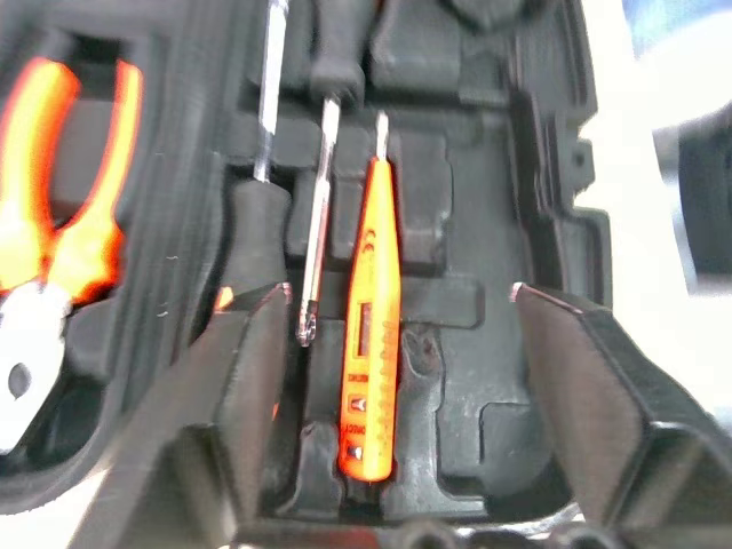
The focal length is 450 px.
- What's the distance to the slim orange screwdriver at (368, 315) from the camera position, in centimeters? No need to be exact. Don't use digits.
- Fifteen centimetres
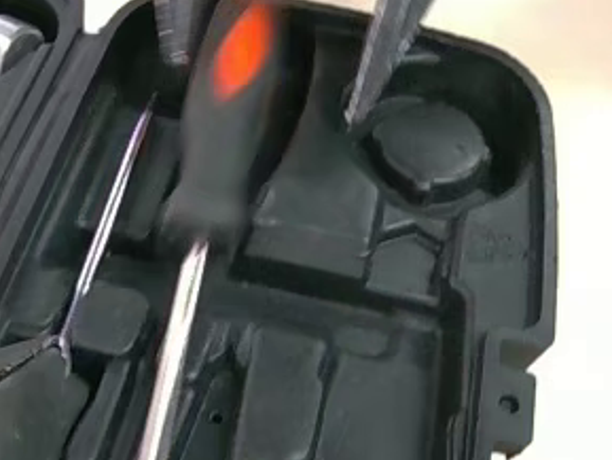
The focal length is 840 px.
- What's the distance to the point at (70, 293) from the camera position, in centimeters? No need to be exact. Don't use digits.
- Twenty-one centimetres
